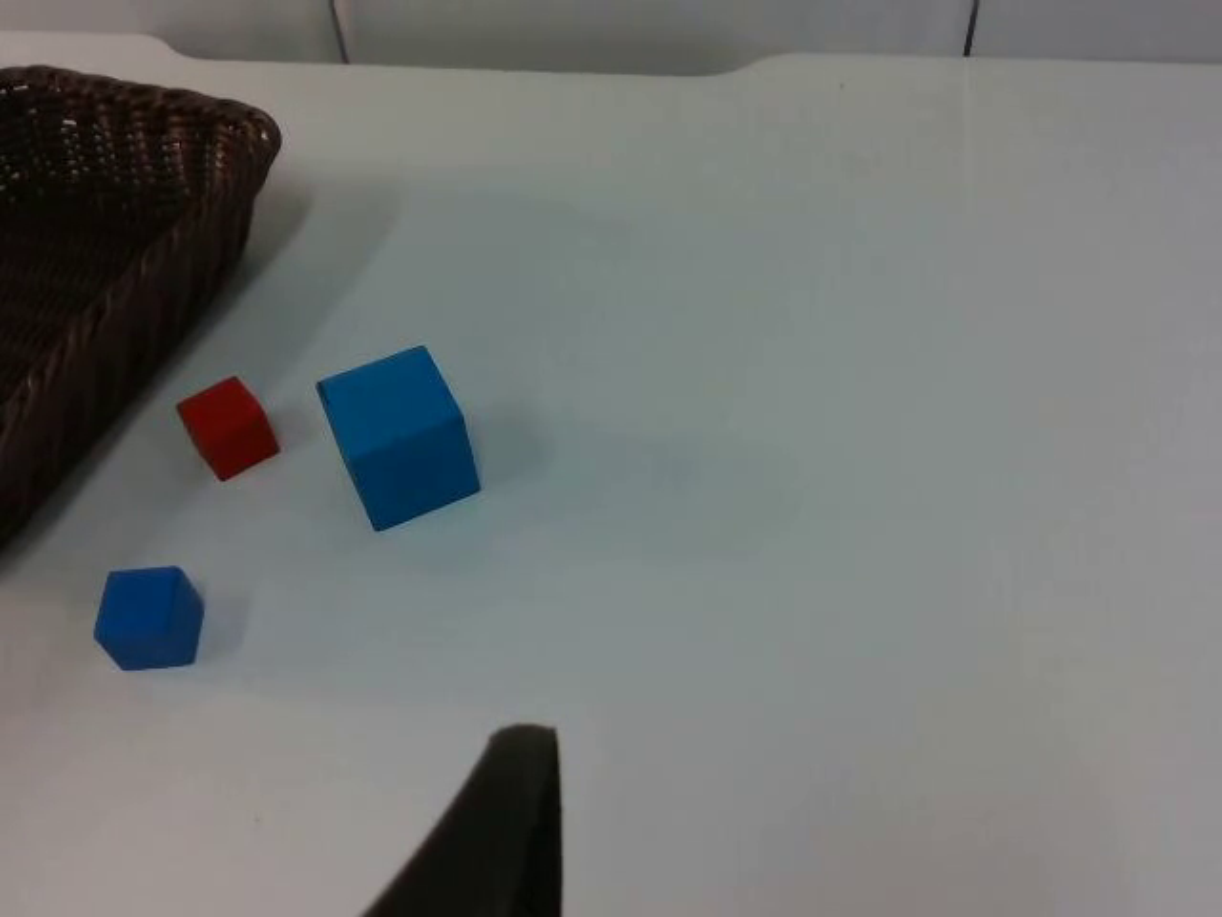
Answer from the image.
Input: Would you mind estimating how wide the small blue block @ (149, 614) is? (in cm) Return JSON.
Output: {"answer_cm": 3.9}
